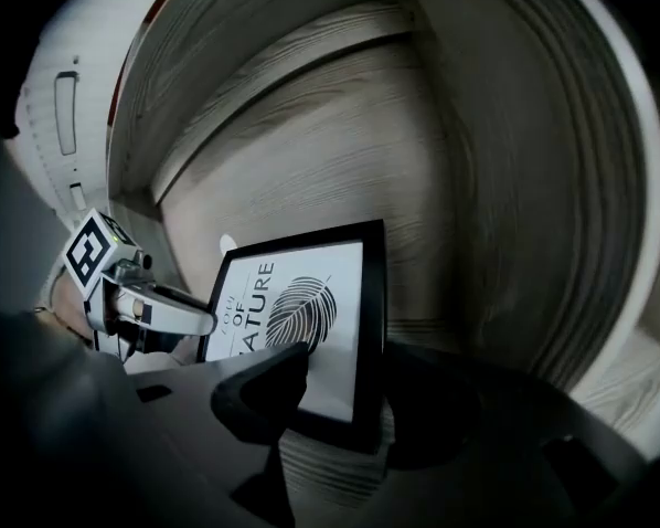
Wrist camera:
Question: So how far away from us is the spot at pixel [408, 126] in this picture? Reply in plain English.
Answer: Looks like 10 cm.

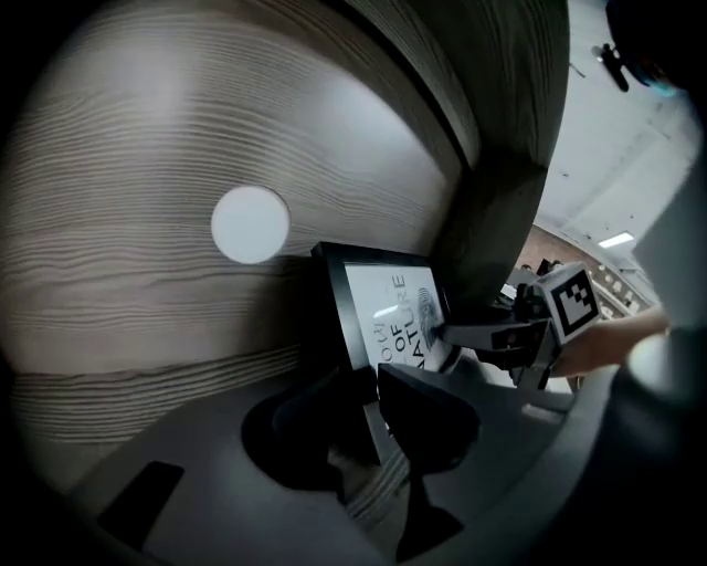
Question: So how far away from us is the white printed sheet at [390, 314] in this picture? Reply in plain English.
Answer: Looks like 13 cm.

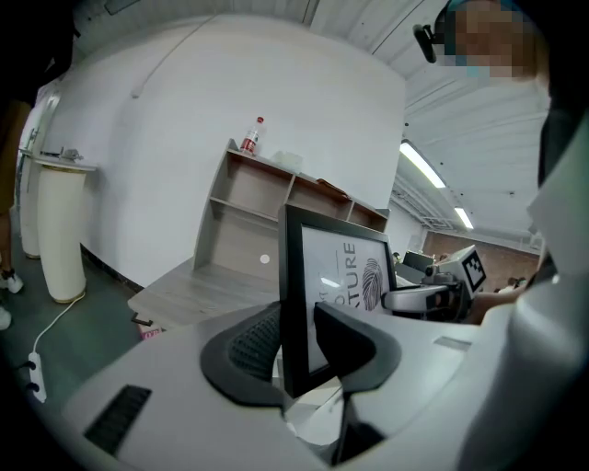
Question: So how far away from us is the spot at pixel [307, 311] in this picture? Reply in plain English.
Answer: Looks like 11 cm.

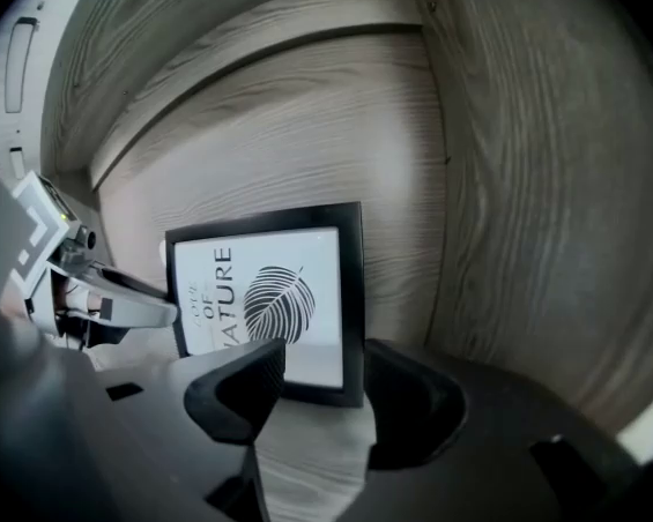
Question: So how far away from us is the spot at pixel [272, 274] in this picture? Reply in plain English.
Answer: Looks like 12 cm.

